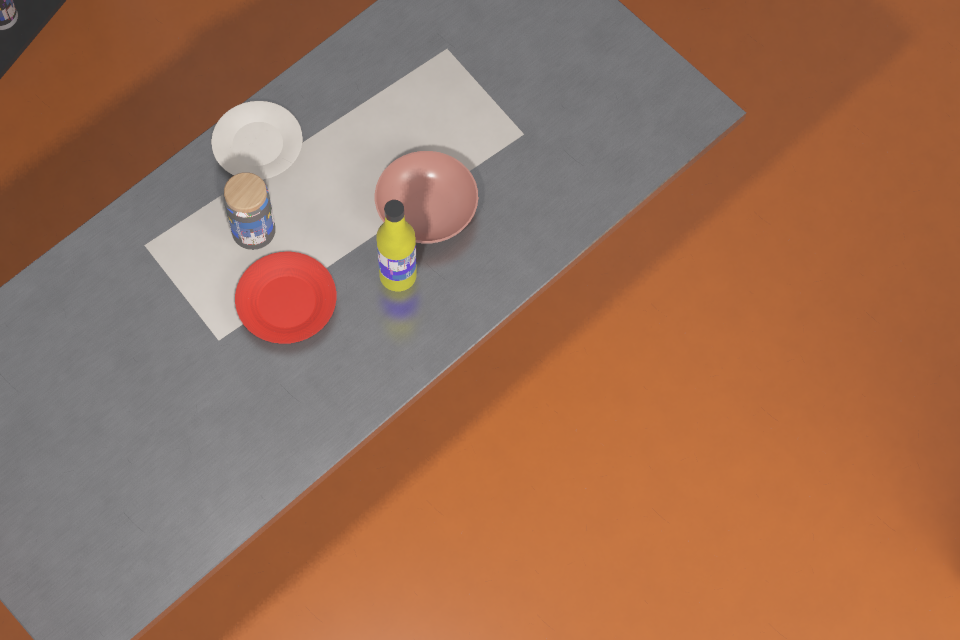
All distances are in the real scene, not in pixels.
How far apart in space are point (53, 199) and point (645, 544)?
139.7 centimetres

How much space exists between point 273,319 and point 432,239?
0.287 m

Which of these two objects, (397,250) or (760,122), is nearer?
(397,250)

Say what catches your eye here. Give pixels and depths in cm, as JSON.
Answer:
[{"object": "bottle", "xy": [396, 249], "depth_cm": 271.6}, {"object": "plate", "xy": [285, 297], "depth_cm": 283.6}]

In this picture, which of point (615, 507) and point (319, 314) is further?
point (615, 507)

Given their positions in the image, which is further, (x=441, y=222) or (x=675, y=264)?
(x=675, y=264)

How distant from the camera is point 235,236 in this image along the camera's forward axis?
284.7cm

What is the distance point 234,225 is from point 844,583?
136.4cm

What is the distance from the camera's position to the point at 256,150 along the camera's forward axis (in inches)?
115.92

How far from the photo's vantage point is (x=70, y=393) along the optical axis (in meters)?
2.767

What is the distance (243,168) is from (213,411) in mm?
426

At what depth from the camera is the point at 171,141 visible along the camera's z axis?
3698mm

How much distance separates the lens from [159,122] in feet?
12.192

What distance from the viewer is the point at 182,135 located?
3.704m

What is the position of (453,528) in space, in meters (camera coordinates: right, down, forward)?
(-0.050, 0.397, 3.367)

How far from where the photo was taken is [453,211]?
9.526 ft

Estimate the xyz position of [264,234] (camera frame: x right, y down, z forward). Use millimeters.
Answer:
(-345, -137, 2835)

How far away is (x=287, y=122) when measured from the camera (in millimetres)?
2957
